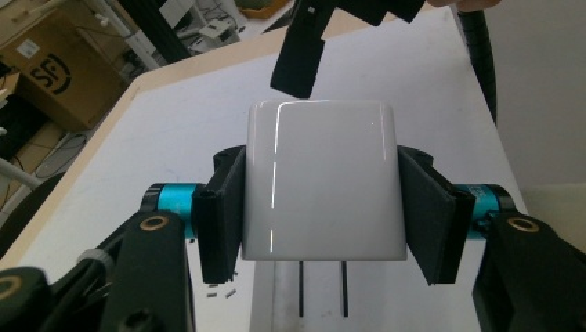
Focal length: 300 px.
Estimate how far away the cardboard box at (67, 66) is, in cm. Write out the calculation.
Physical size ≈ 57.9 cm
Edge pixels: (29, 101), (90, 47)
Size in pixels = √((90 − 29)² + (101 − 47)²) = 81 px
Depth = focal length × physical size / size in pixels = 300 × 57.9 / 81 = 214.4 cm
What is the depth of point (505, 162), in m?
0.209
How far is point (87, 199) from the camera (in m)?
0.383
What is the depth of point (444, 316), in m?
0.167
